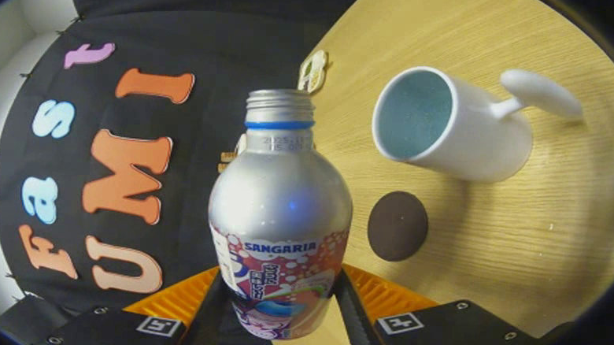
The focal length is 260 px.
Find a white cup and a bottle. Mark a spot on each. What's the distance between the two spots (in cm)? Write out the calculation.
White cup: at (445, 130), depth ≈ 9.6 cm
Bottle: at (282, 206), depth ≈ 9.0 cm
Difference across the image ≈ 8.4 cm
Depth difference = 9.6 − 9.0 = 0.6 cm
Straight-line distance = √(difference across the image² + depth difference²) = √(8.4² + 0.6²) = 8.4 cm
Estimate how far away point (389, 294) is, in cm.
9.3
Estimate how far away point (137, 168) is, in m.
0.68
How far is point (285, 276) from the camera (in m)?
0.10
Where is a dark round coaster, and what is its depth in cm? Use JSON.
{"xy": [397, 222], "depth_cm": 22.4}
